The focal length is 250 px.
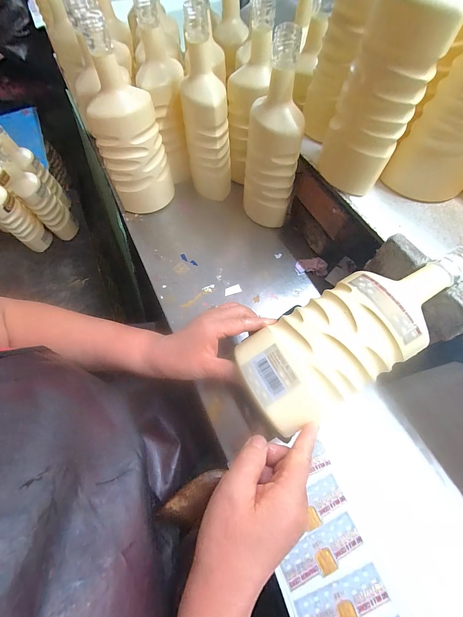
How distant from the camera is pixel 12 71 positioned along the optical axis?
1045mm

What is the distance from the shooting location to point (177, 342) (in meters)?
0.29

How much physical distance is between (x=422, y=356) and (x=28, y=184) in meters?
0.96

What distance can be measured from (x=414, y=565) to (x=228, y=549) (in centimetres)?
24.9

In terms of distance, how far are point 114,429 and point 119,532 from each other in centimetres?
7.2

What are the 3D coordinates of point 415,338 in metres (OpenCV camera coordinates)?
(0.169, 0.028, 0.229)

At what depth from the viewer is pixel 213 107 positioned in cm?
36.8

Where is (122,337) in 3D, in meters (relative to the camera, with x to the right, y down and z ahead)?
(-0.134, 0.035, 0.307)

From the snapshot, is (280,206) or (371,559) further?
(280,206)

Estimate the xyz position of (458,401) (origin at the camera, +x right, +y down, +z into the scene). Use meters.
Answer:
(0.291, 0.119, 0.320)

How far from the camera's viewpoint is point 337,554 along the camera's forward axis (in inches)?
10.85

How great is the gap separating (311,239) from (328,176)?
11.2 centimetres

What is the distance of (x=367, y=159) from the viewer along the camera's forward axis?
0.31 m

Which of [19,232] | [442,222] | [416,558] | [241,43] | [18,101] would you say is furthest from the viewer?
[18,101]

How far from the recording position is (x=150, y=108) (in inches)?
15.56

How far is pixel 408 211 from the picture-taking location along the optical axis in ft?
1.09

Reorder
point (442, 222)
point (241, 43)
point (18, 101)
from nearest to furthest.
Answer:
point (442, 222), point (241, 43), point (18, 101)

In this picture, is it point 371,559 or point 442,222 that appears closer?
point 371,559

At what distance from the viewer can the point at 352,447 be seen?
32.2cm

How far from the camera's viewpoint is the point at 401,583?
264 millimetres

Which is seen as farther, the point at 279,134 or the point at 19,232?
the point at 19,232

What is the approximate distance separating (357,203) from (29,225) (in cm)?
83.4

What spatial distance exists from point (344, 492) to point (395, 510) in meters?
0.06
